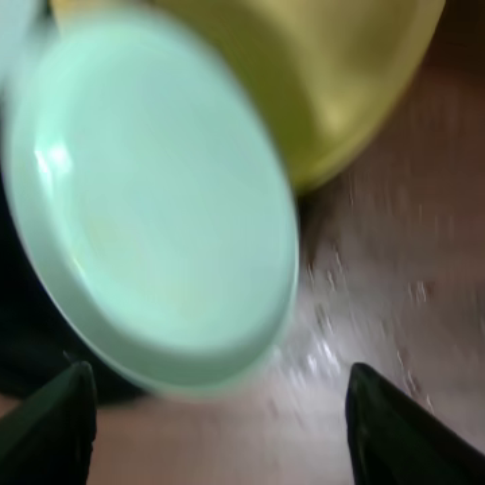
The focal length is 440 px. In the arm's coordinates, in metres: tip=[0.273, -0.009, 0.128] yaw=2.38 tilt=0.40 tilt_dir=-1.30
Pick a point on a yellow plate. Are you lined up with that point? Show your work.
Yellow plate: at (322, 55)
Going straight down, the gripper lands at: (311, 252)
Error right in the picture ~ 0.001 m
Error up in the picture ~ 0.093 m
Picture right, in the arm's axes = (cos(yaw), sin(yaw)) = (cos(2.38), sin(2.38)) = (-0.724, 0.690)
Picture up, in the arm's axes = (-sin(yaw), cos(yaw)) = (-0.690, -0.724)
Move = error right * picture right + error up * picture up = 0.001 * (-0.724, 0.690) + 0.093 * (-0.690, -0.724) = (-0.065, -0.067) m
Goal = tip + move = (0.273, -0.009) + (-0.065, -0.067) = (0.208, -0.076) m
Distance to move = sqrt((-0.065)**2 + (-0.067)**2) = 0.093 m
Lined up (within 0.02 m)? 0.093 >= 0.02, so no
